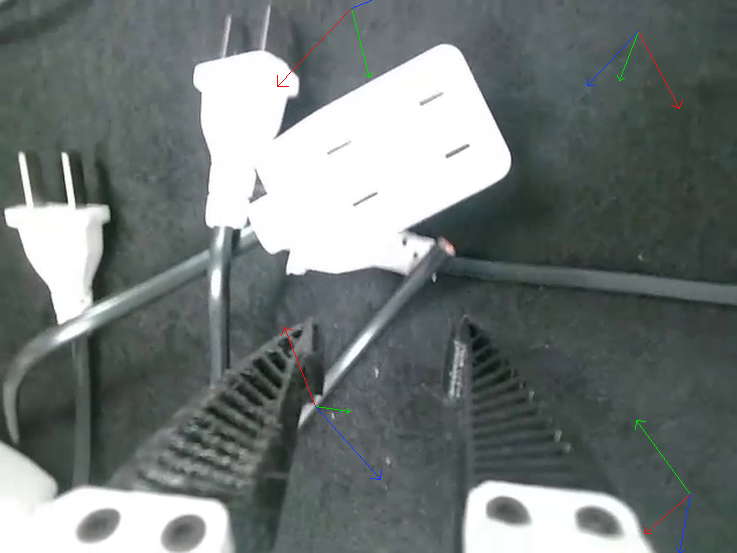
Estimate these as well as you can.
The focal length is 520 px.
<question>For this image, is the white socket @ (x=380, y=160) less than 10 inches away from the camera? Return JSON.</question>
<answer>{"result": true}</answer>
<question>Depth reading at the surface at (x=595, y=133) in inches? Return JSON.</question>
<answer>{"result_in": 4.9}</answer>
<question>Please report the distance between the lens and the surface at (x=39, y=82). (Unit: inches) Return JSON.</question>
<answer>{"result_in": 5.7}</answer>
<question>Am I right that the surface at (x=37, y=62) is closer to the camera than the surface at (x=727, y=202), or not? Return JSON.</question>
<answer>{"result": false}</answer>
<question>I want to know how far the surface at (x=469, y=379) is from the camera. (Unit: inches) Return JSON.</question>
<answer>{"result_in": 4.2}</answer>
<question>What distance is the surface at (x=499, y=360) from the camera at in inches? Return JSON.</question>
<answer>{"result_in": 4.4}</answer>
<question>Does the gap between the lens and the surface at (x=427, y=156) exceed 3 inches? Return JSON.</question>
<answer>{"result": true}</answer>
